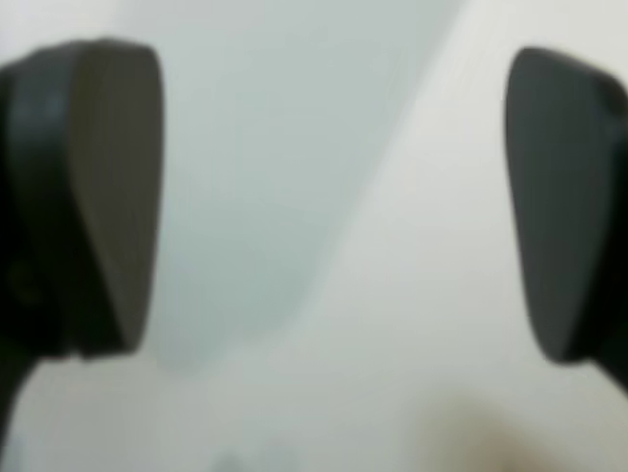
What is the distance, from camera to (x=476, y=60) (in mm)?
220

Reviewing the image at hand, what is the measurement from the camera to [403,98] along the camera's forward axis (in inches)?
8.43

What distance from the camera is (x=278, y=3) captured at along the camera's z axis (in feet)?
0.708

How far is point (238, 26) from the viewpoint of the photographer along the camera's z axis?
0.212 metres

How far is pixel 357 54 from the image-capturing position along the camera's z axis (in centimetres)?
21.5

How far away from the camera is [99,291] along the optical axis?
0.288 ft

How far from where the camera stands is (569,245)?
0.089 m

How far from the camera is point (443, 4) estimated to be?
223 mm
